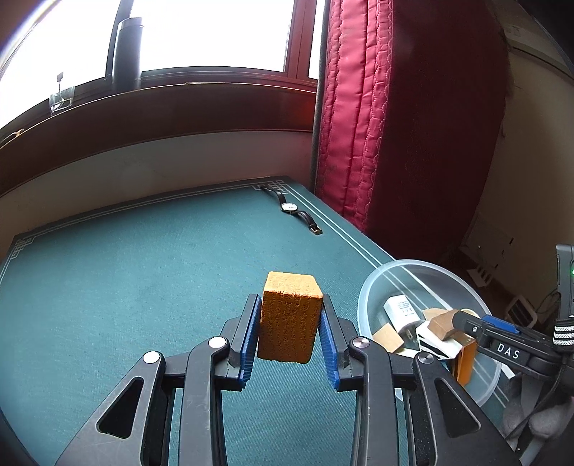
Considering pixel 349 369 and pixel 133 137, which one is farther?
pixel 133 137

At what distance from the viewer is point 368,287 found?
9.11 inches

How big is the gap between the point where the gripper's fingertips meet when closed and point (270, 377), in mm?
96

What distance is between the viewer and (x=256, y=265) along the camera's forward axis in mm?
286

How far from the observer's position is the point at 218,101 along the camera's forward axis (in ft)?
1.213

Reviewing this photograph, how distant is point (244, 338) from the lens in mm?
81

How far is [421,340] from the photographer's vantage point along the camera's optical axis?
188 millimetres

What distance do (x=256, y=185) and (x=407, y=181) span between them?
32.6 centimetres

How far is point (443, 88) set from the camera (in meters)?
0.294

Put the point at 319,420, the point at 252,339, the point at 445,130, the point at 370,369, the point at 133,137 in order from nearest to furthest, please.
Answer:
the point at 370,369 → the point at 252,339 → the point at 319,420 → the point at 133,137 → the point at 445,130

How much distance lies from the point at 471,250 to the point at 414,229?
5.163 ft

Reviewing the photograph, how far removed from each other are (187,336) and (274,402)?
10.5 centimetres

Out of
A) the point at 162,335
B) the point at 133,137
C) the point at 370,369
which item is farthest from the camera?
the point at 133,137

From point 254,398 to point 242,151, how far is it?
0.469m

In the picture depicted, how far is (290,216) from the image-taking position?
0.395 m

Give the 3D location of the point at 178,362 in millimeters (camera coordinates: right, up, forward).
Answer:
(-42, -46, 68)

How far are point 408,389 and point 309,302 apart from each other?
61 mm

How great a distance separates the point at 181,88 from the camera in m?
0.313

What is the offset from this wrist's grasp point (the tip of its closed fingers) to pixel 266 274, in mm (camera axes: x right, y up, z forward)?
(-25, -5, 146)

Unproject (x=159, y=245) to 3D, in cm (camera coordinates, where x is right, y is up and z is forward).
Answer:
(-18.9, -0.5, 28.8)

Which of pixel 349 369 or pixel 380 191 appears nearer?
pixel 349 369

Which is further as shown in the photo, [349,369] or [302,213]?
[302,213]

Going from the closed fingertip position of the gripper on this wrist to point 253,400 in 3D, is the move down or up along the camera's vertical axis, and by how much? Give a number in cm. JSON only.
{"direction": "down", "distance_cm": 9.8}

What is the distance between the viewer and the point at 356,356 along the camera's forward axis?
73mm

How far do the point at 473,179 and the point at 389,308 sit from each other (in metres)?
0.987

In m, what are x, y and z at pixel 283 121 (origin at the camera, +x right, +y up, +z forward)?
(-0.008, 0.289, 0.471)

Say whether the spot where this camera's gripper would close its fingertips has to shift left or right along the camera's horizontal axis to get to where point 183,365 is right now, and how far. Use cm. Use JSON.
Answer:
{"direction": "left", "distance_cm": 3.8}
